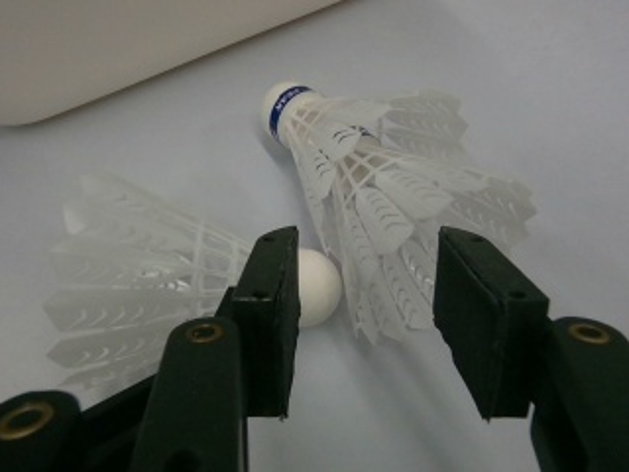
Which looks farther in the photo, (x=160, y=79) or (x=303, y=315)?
(x=160, y=79)

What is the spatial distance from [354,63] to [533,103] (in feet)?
0.29

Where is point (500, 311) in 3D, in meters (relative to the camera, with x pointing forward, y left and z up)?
(0.069, -0.030, -0.012)

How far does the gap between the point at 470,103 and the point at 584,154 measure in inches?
2.13

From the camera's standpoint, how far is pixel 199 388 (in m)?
0.06

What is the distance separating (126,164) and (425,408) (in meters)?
0.15

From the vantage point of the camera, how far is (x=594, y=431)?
0.05 m

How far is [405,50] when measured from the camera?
216mm

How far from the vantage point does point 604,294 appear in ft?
0.49

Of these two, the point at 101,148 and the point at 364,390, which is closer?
the point at 364,390

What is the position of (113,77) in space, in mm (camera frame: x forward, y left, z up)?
(195, 90, 71)

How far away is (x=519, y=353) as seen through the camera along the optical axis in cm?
7.0

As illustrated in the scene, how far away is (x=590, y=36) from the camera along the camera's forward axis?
8.44 inches

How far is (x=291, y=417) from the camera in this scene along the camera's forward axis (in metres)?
0.14

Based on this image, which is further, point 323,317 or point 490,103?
point 490,103

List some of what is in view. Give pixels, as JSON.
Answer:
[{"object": "banded shuttlecock", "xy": [378, 177]}]

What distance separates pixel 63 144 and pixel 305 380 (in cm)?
15.2

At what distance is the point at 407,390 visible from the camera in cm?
13.7
